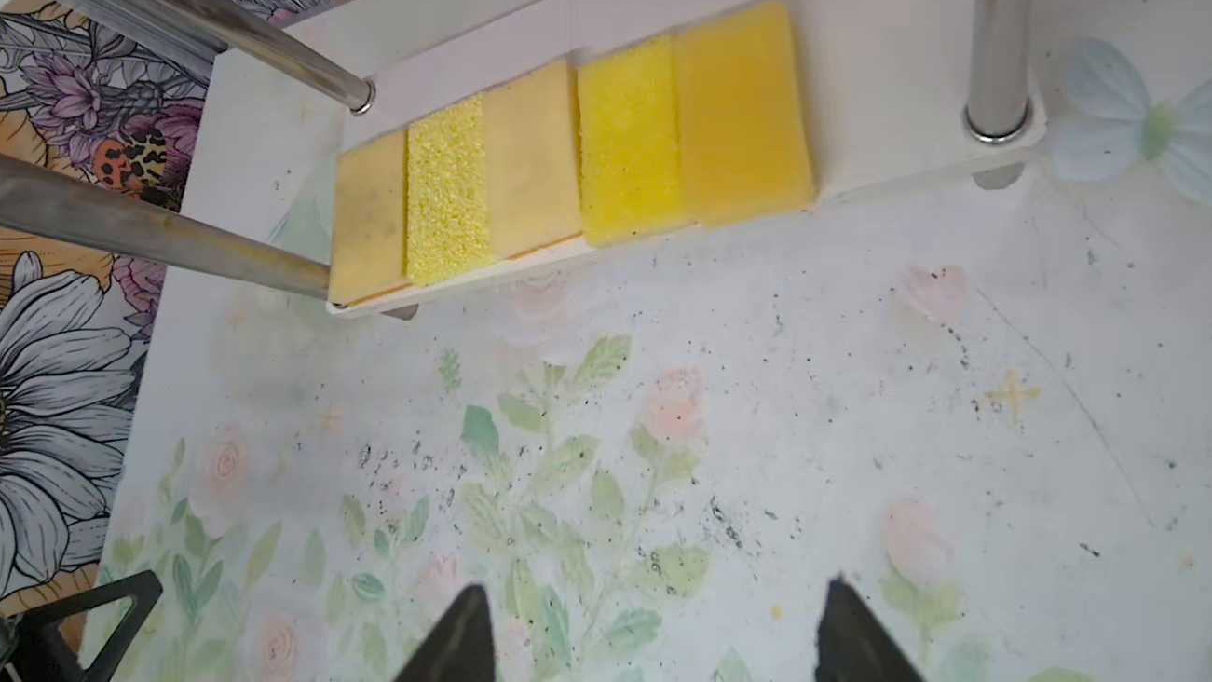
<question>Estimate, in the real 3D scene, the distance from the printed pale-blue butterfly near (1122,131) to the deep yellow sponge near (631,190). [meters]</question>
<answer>0.277 meters.</answer>
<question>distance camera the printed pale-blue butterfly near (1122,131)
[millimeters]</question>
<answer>348 millimeters.</answer>
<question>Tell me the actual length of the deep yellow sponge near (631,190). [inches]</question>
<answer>4.5 inches.</answer>
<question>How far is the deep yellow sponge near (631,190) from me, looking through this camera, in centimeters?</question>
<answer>37.5 centimeters.</answer>
